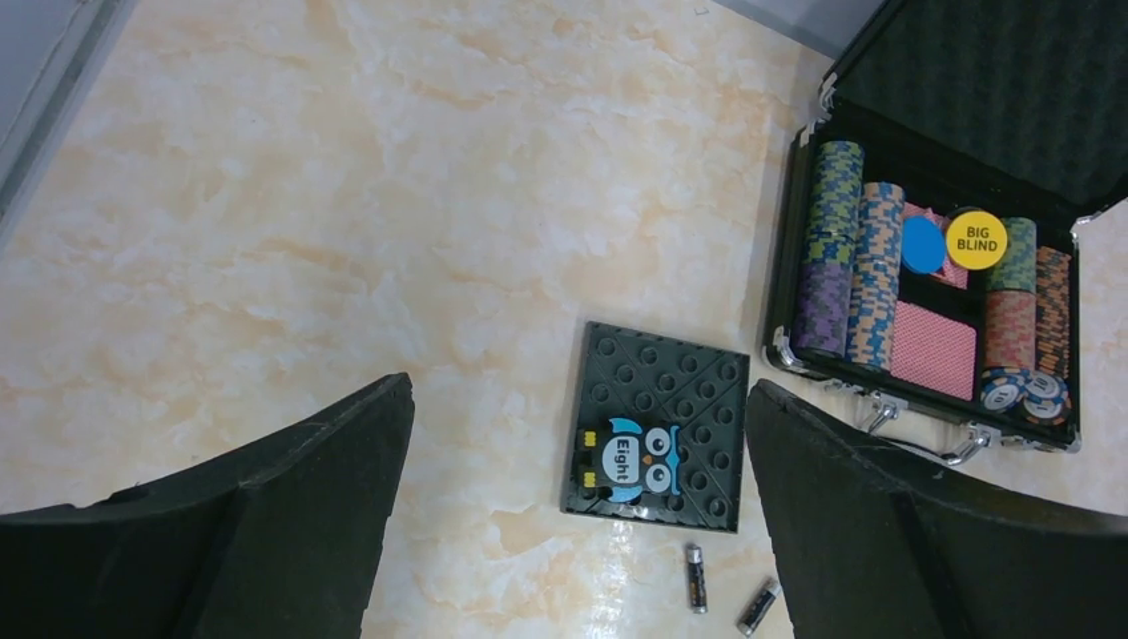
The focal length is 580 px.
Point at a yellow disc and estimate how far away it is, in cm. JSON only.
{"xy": [975, 240], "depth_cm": 49.3}
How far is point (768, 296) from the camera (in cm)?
45.1
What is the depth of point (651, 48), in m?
0.473
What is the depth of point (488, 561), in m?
0.360
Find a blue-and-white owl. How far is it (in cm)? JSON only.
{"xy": [637, 459], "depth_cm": 37.0}
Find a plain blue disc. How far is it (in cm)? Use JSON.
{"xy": [925, 245], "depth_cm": 48.6}
